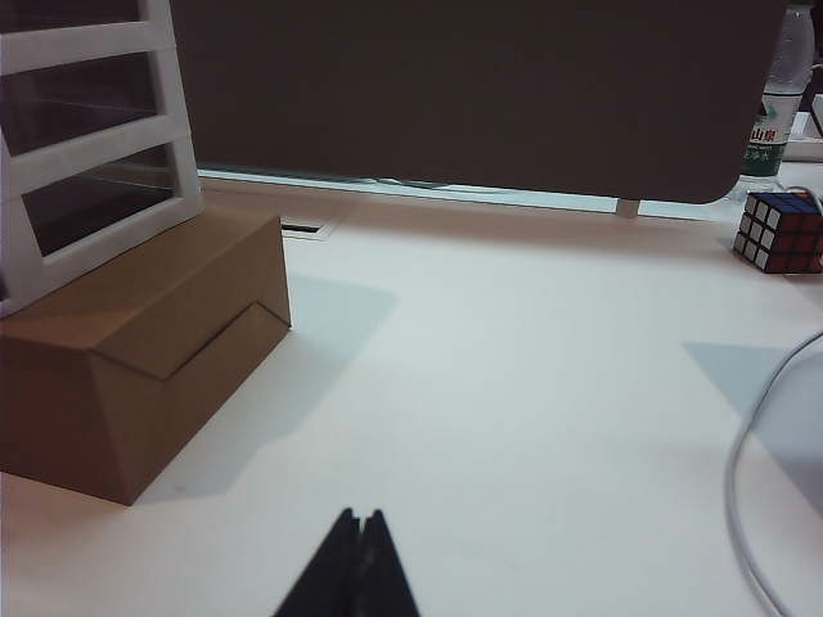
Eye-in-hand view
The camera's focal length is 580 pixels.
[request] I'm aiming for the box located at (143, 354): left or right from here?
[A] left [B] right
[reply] A
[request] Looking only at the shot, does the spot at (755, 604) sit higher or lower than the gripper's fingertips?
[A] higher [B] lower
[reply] B
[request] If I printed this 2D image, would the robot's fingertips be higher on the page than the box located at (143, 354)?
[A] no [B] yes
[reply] A
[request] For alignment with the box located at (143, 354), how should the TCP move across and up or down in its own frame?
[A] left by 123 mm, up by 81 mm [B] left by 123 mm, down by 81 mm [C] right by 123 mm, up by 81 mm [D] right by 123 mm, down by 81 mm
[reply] B
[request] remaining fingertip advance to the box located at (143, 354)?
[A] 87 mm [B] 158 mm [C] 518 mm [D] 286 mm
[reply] B
